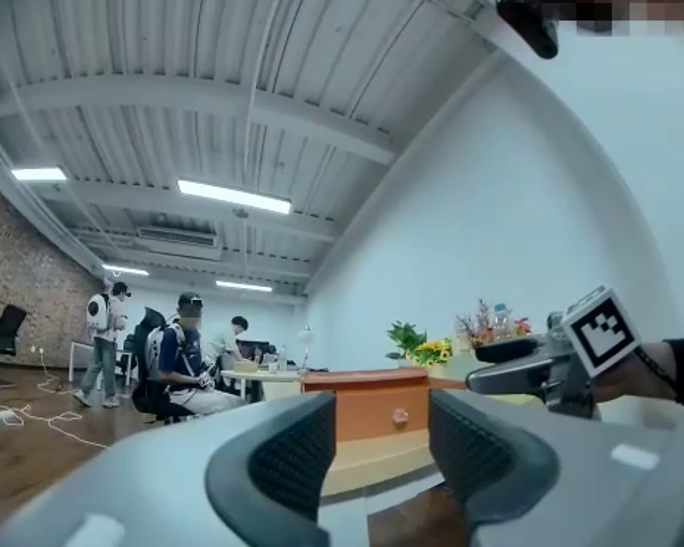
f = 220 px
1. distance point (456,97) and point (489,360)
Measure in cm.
Roughly 196.9 cm.
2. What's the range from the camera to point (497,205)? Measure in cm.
Roughly 102.9 cm.
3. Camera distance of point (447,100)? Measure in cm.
Roughly 137.7 cm.
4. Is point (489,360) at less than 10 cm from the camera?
No.
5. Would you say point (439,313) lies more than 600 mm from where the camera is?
Yes.
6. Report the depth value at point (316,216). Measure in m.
Roughly 3.630 m.
